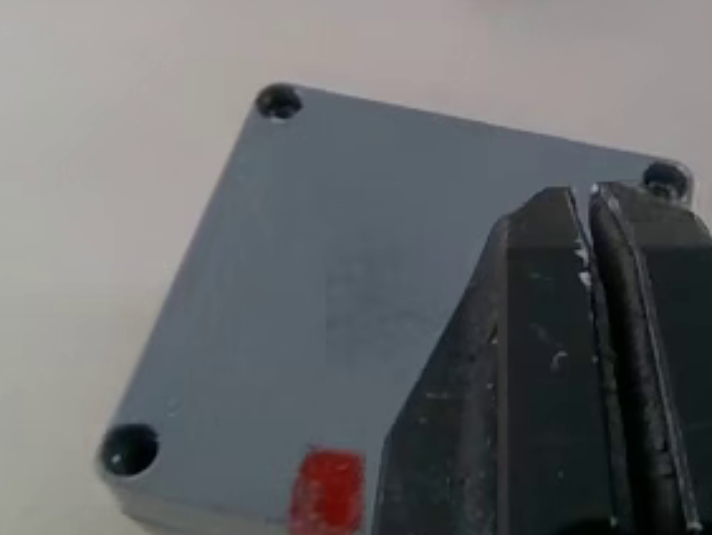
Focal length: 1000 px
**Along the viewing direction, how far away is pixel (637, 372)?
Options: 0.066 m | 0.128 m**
0.066 m

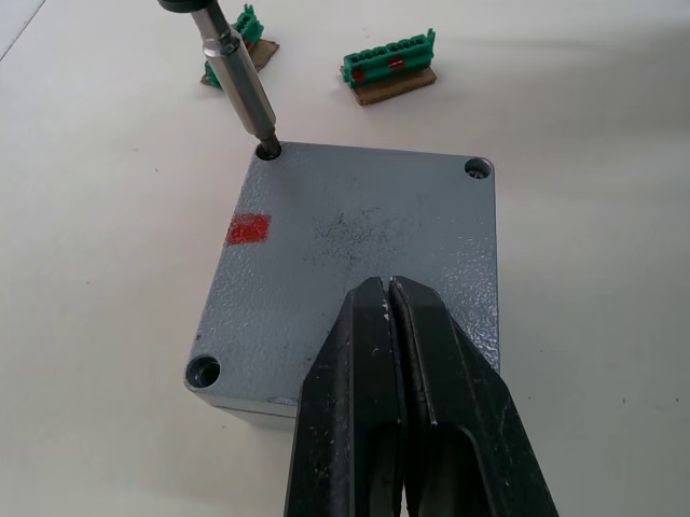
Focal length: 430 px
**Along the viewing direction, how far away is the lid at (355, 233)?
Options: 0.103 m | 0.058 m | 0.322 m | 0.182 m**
0.103 m

